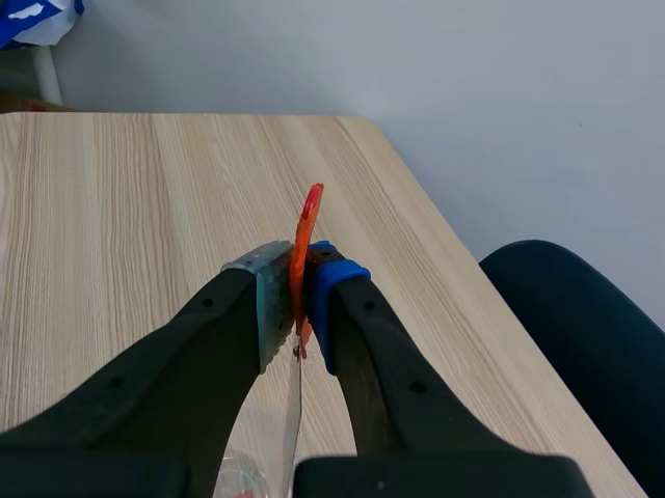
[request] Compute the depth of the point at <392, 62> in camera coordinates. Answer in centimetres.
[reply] The point at <392, 62> sits about 70.0 cm away.
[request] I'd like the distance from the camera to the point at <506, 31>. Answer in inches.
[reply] Approximately 25.0 in.
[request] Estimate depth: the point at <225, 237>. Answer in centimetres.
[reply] 50.5 cm.
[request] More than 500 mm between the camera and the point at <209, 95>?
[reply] yep
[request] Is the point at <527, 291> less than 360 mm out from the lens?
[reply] nope
